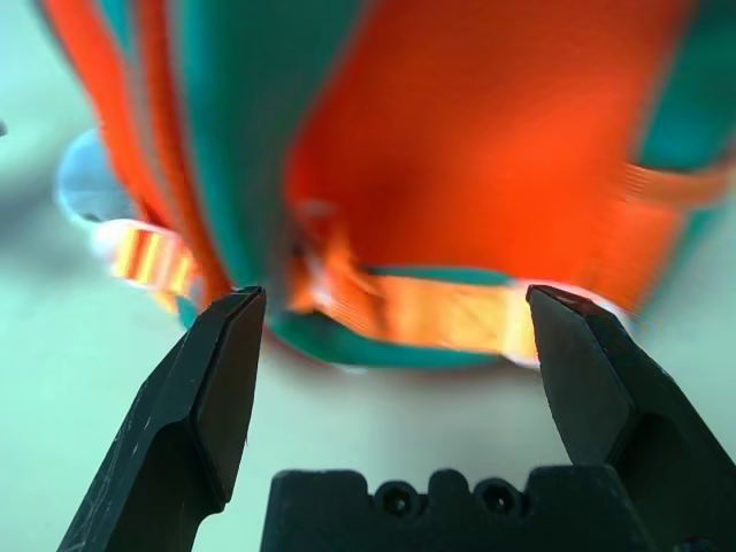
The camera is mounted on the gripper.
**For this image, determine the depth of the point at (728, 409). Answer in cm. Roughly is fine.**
Around 21 cm.

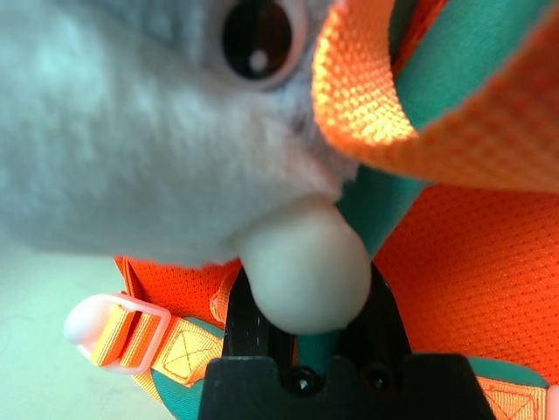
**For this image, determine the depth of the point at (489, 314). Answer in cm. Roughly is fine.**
Around 11 cm.

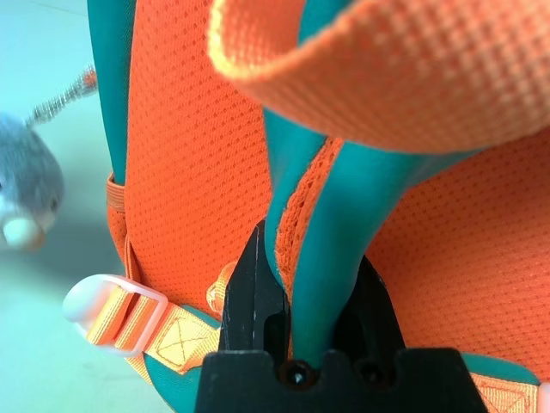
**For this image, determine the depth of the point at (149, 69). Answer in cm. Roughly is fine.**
Around 11 cm.

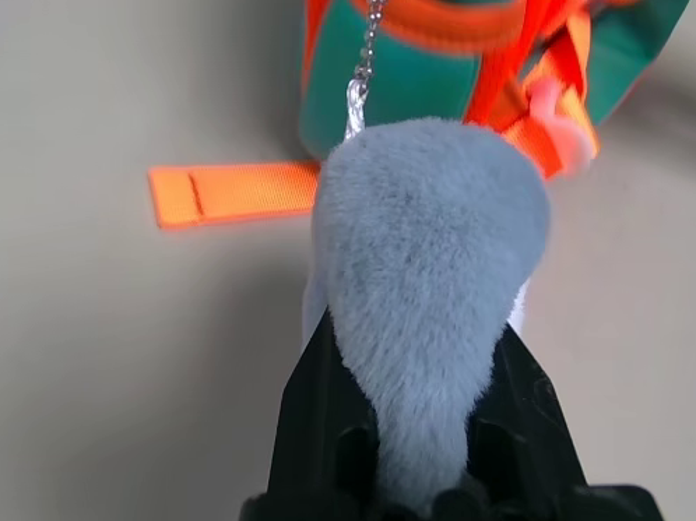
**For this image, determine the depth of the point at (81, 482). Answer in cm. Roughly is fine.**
Around 16 cm.

